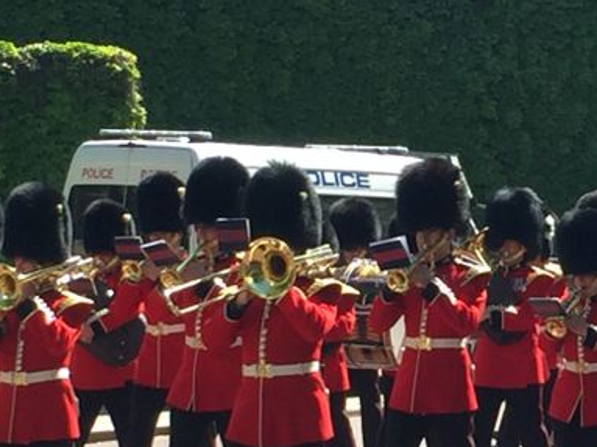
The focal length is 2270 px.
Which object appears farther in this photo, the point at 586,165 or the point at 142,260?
the point at 586,165

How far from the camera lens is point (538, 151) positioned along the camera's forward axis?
33.5m

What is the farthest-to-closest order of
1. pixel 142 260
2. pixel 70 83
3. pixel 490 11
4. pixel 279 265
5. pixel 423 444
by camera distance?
pixel 490 11 → pixel 70 83 → pixel 423 444 → pixel 142 260 → pixel 279 265

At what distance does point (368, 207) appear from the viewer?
15.4 m

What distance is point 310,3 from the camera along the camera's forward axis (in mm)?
31188

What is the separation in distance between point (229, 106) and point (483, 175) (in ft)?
14.0

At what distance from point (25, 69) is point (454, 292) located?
16.0 meters

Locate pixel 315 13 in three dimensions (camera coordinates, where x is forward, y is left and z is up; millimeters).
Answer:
(31322, -238, 2889)

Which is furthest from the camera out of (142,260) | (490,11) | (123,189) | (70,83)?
(490,11)

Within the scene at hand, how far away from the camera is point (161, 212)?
1296cm

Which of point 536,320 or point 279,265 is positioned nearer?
point 279,265

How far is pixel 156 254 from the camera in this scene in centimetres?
1212

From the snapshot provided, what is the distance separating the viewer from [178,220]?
42.7 feet

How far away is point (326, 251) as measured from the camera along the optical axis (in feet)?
31.5

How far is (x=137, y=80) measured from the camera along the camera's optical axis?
26.9 metres

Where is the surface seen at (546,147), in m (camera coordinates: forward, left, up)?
(33.55, -3.67, 1.13)

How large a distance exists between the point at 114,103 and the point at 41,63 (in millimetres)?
959

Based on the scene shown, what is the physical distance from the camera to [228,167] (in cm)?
1188

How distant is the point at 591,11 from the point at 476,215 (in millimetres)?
5366

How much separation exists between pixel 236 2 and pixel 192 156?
1028cm

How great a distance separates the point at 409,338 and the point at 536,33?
76.3ft

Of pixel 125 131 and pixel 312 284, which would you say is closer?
pixel 312 284

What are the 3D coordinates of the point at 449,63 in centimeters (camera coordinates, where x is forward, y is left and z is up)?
(3267, -217, 231)
